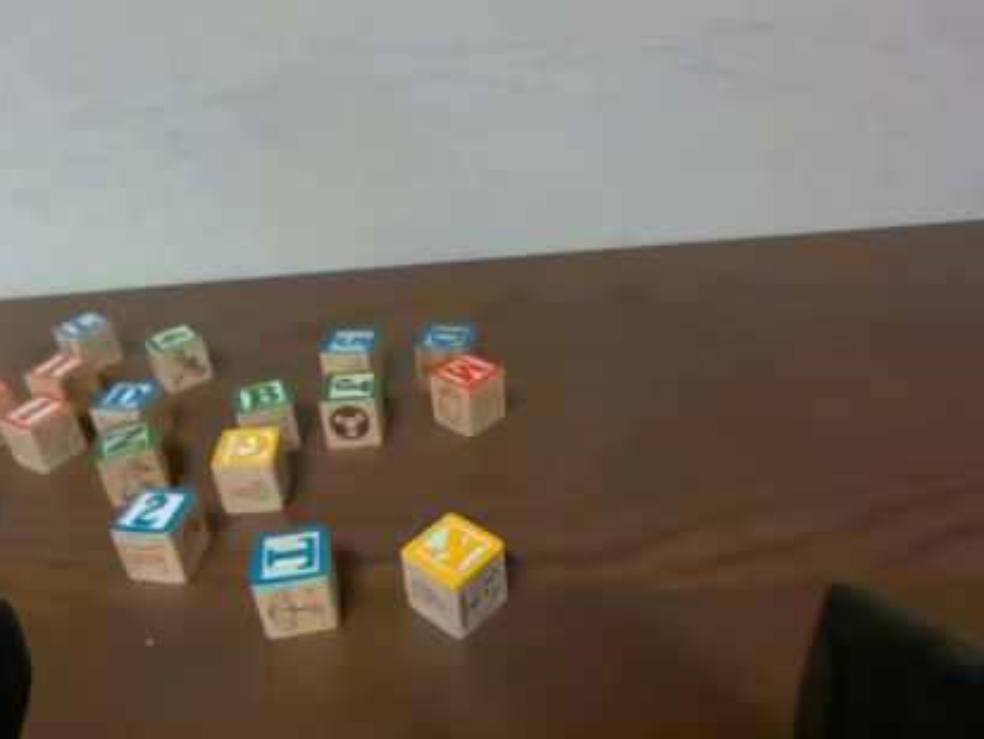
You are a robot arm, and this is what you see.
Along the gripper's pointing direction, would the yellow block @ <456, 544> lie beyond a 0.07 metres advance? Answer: yes
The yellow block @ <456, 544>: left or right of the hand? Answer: right
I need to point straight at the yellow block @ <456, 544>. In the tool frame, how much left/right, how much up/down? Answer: right by 0.019 metres, down by 0.110 metres
